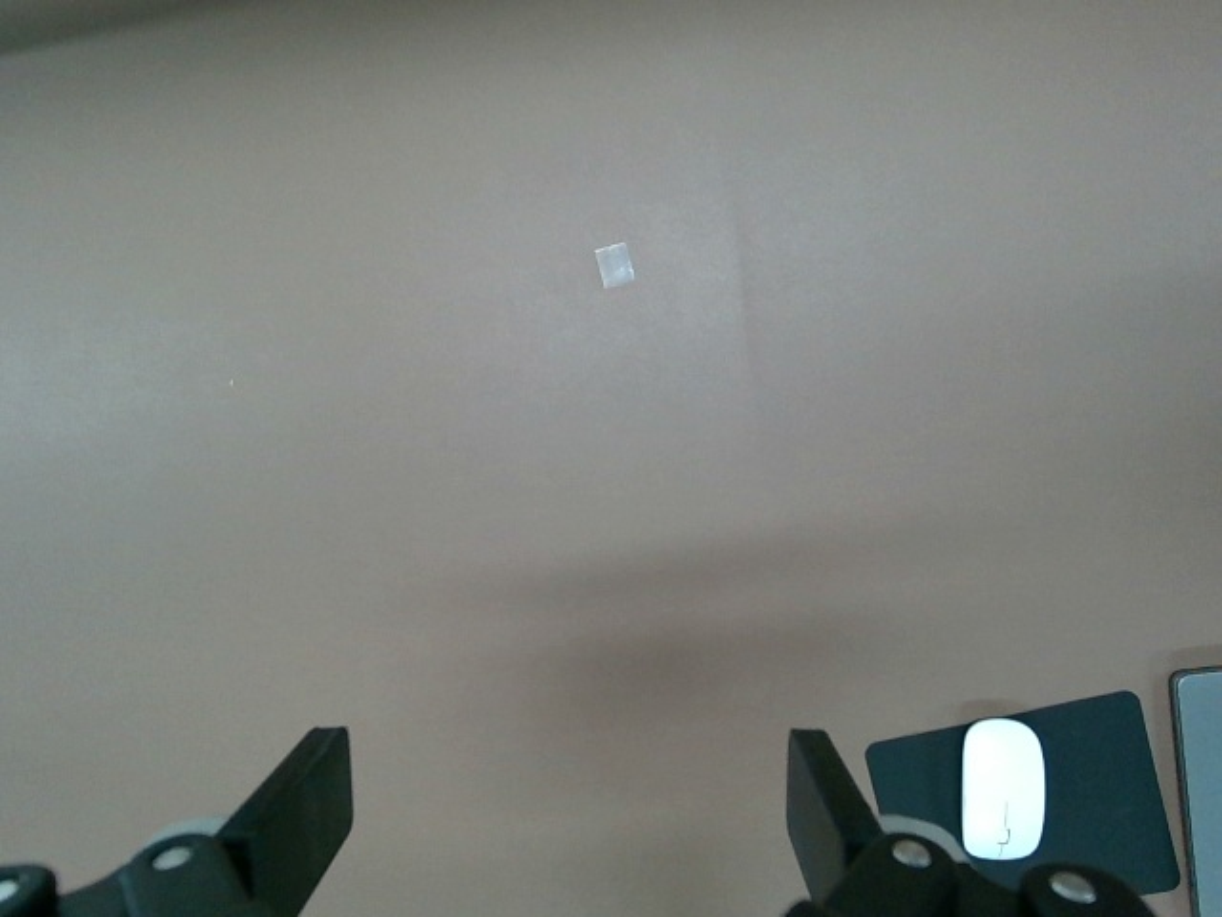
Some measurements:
Query: If I'm looking through this camera, how far away is the mouse (inches)? Digits only.
Result: 21.4
Query: Tell me how long the mouse is, end to end. Answer in inches. Digits only.
Result: 4.1
Query: Let's figure out how wide the mouse is. Answer in inches. Digits only.
Result: 2.3
